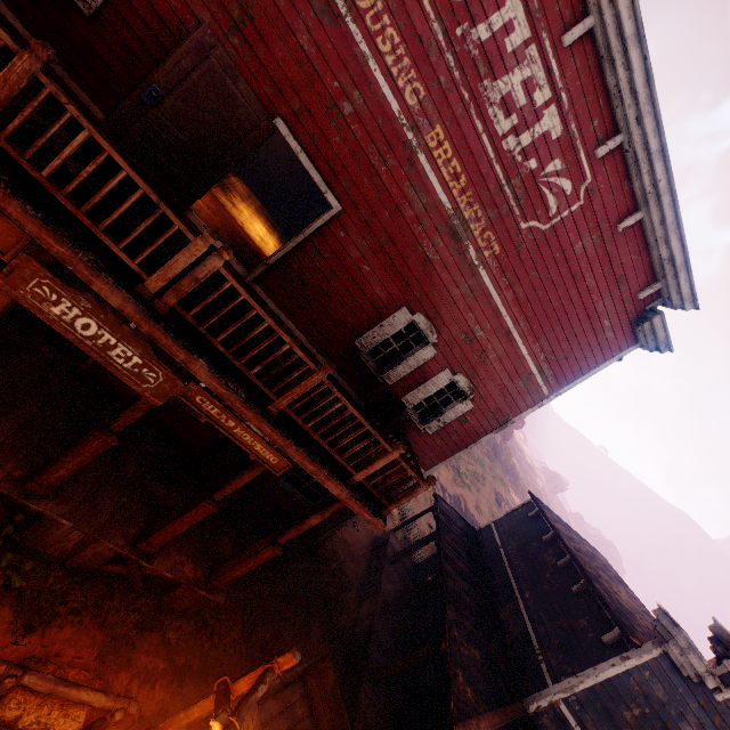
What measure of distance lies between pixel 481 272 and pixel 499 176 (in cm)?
184

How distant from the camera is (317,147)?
6398 millimetres

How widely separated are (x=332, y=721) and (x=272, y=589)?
3.34 metres

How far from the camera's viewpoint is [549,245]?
7.85 metres

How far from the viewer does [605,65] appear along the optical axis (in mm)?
6363

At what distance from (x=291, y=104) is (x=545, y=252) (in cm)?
578

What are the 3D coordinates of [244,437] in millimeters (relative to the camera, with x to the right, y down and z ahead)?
(-1704, 1026, 5168)

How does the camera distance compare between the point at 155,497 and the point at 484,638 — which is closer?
the point at 155,497

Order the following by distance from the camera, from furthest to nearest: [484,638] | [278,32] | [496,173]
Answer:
[484,638] > [496,173] > [278,32]

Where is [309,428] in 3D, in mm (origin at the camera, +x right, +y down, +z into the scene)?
(-815, 932, 5375)

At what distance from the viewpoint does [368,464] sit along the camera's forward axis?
19.3ft

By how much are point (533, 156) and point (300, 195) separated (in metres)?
12.9

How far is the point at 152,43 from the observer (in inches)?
216

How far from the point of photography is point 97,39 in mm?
5375

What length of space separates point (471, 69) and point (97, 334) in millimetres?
7035

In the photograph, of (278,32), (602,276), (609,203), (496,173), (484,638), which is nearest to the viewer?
(278,32)

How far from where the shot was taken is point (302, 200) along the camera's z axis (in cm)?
1753

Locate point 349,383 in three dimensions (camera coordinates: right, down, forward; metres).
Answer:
(-0.37, 0.45, 8.77)

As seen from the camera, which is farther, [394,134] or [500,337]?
[500,337]

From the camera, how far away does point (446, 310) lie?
8.20 m

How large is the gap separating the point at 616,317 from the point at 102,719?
12.2 metres

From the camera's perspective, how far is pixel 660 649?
7.84m

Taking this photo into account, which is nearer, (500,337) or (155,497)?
(155,497)
